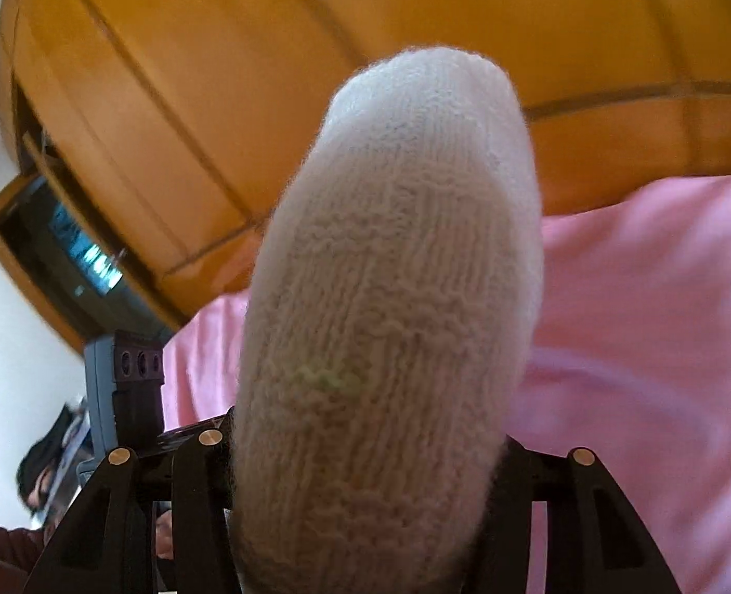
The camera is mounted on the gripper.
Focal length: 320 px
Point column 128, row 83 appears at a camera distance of 17.4 inches.
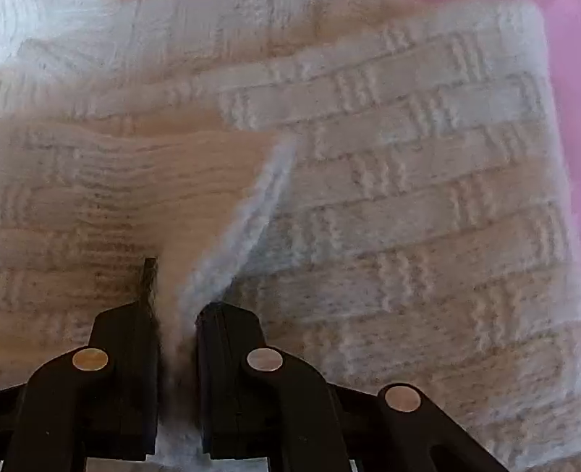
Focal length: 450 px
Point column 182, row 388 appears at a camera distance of 3.9 inches.
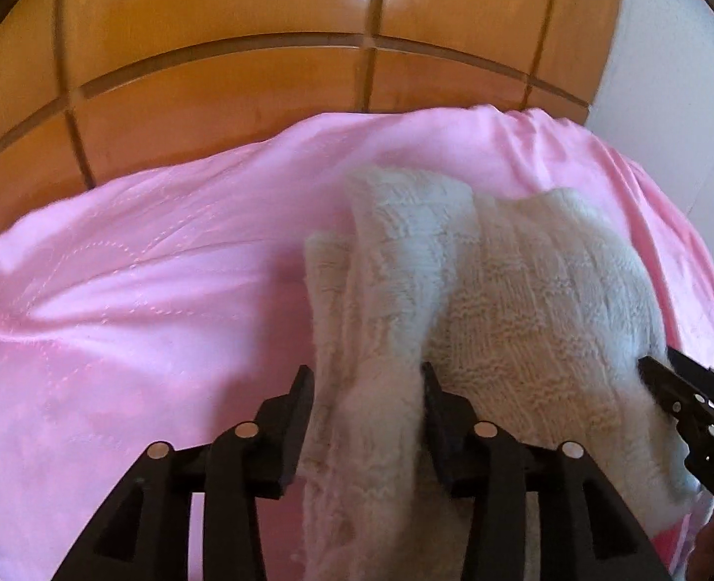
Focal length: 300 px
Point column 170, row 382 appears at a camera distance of 5.2 inches.
